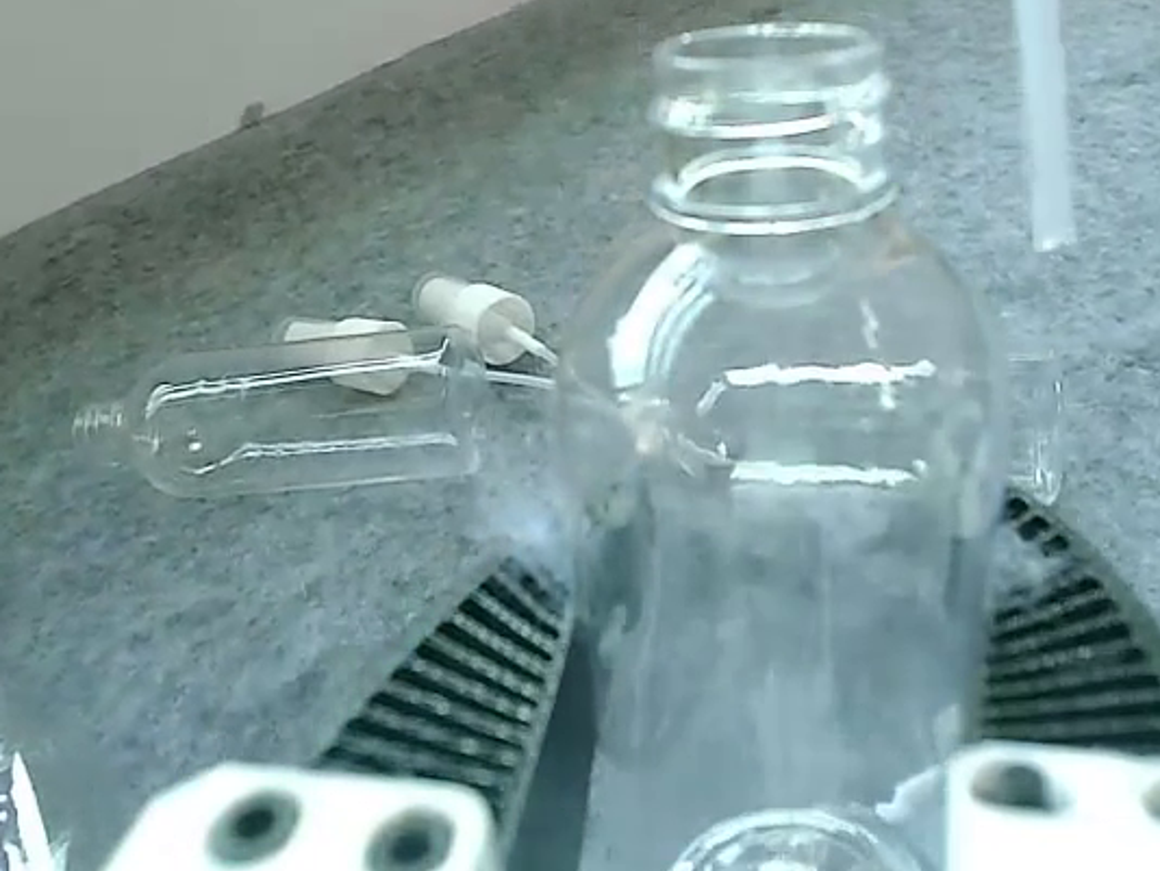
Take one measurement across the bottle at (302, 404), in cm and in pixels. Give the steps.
Physical size ≈ 13.1 cm
Edge pixels: (73, 424), (485, 389)
Size in pixels = √((485 - 73)² + (424 - 389)²) = 413 px
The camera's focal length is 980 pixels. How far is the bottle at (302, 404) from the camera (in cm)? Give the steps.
Depth = focal length · physical size / size in pixels = 980 · 13.1 / 413 = 31.1 cm
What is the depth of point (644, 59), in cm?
46.3
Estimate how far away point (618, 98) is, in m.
0.44
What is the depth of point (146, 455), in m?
0.29
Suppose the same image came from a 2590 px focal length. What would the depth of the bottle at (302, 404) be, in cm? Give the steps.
Depth = focal length · physical size / size in pixels = 2590 · 13.1 / 413 = 82.2 cm
